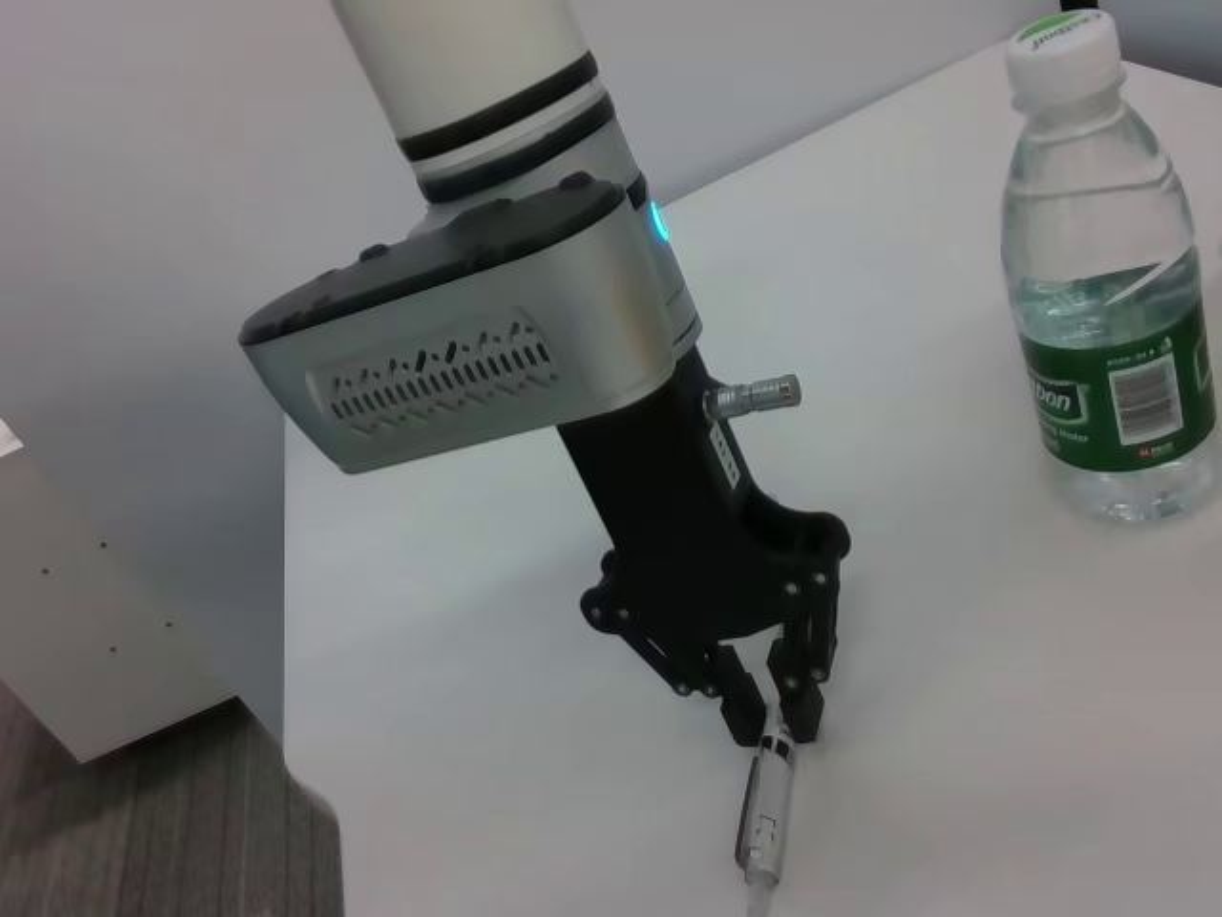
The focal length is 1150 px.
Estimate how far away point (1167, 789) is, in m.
0.335
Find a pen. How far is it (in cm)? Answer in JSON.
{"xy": [764, 828], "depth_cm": 36.4}
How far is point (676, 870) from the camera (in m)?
0.377
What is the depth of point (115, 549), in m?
0.872
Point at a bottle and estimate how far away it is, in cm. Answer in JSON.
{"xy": [1108, 289], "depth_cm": 36.8}
